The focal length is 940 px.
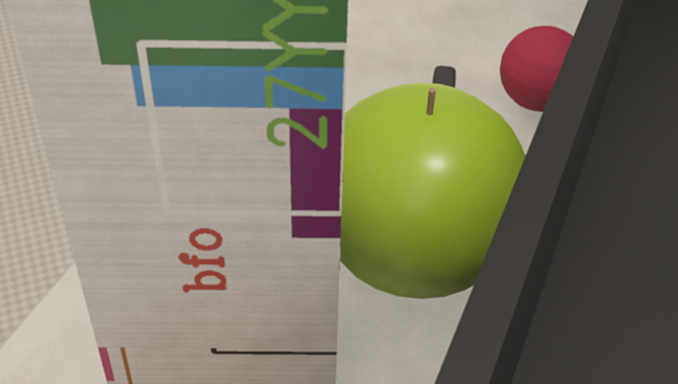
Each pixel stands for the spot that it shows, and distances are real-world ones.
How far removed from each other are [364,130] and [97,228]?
126 millimetres

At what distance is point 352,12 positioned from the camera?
0.504 m

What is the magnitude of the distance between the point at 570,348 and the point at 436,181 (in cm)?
8.7

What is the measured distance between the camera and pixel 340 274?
37.4 centimetres

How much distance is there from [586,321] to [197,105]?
209 mm

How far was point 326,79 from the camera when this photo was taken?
0.196 metres

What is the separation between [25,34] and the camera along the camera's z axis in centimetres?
18.8

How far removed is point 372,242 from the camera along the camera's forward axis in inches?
12.75

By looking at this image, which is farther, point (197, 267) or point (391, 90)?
point (391, 90)

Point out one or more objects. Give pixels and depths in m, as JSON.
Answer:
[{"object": "ball", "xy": [533, 65], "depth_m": 0.421}]

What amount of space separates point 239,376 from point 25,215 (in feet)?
3.837

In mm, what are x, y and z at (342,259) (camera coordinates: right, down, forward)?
(1, 25, 343)

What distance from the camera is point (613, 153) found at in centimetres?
42.4

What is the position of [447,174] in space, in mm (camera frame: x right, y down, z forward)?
(36, -6, 316)

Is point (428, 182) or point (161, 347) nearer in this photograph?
point (161, 347)

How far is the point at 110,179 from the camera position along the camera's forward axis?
216 mm

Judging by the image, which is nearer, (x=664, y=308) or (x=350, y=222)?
(x=350, y=222)

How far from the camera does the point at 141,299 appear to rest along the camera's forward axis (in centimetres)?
24.6
